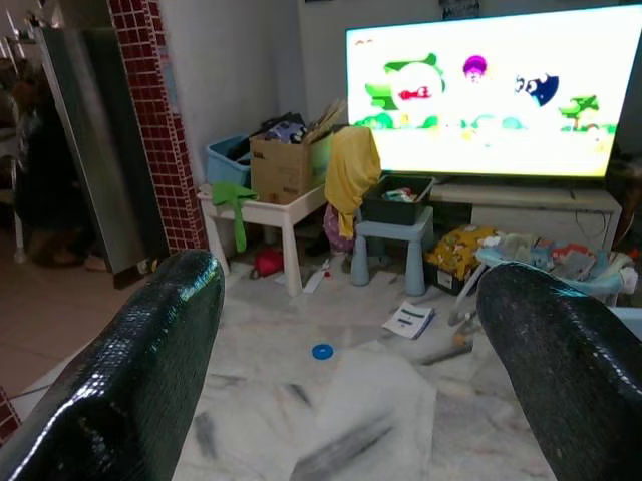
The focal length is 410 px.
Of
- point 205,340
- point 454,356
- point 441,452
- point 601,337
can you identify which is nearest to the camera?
point 601,337

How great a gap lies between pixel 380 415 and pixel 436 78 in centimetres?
140.1

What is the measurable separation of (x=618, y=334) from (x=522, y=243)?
1.588 metres

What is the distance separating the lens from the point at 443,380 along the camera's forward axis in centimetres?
121.4

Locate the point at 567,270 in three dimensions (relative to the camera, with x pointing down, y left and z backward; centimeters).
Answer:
(10.4, -84.8, -142.1)

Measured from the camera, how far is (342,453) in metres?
1.023

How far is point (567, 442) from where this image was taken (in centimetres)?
7.0

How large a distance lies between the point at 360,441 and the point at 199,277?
3.601 feet

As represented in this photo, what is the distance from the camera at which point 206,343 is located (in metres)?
0.089

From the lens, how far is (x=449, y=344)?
53.16 inches

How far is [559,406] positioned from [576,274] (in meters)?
1.559

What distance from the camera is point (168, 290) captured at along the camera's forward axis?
7.7cm

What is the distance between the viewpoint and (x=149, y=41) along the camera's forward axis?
4.716 ft

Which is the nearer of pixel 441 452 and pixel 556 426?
pixel 556 426

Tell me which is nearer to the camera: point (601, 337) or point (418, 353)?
point (601, 337)

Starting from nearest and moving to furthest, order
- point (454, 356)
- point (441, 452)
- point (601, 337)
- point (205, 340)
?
point (601, 337)
point (205, 340)
point (441, 452)
point (454, 356)

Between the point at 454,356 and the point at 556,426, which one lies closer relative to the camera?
the point at 556,426

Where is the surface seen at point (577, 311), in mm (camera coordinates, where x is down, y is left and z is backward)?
(13, -45, -73)

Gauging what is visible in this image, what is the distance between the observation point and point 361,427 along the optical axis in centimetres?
108.7

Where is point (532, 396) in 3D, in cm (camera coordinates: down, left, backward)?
(3.1, -4.1, -8.0)

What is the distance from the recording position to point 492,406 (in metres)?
1.116

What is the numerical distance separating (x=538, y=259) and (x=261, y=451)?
1.150 meters

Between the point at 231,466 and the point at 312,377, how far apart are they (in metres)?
0.347
